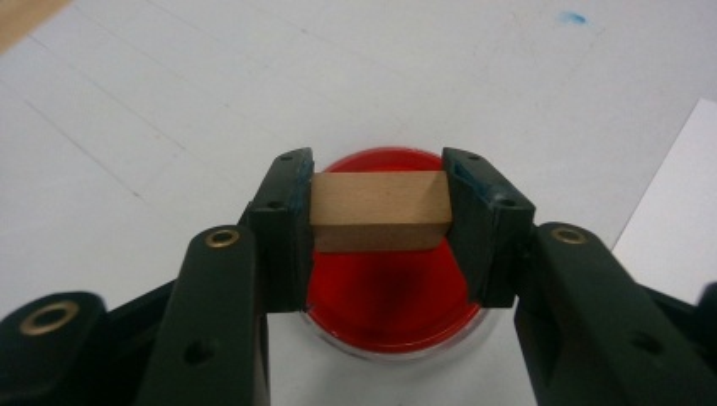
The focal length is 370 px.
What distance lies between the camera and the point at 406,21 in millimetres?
194

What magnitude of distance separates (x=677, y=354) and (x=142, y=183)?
0.627 ft

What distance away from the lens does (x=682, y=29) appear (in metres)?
0.170

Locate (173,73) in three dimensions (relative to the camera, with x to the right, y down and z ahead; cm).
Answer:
(-10.1, -7.1, 19.9)

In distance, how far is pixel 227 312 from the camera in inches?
2.05

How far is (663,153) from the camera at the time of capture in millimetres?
147

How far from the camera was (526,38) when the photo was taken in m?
0.179

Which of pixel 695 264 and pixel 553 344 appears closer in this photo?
pixel 553 344

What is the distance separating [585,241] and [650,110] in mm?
130

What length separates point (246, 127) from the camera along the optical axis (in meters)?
0.177

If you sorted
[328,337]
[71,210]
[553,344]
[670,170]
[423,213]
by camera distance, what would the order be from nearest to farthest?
[553,344] → [423,213] → [328,337] → [670,170] → [71,210]

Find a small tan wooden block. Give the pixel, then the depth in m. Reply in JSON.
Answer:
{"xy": [377, 210], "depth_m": 0.085}

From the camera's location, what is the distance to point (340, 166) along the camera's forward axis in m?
0.144

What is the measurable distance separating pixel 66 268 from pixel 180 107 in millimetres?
90

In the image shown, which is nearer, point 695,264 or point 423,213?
point 423,213

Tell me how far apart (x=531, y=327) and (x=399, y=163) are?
3.45 inches

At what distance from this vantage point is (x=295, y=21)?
20.4 centimetres

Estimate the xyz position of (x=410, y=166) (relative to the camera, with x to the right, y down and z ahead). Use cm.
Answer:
(2.0, -1.4, 14.4)
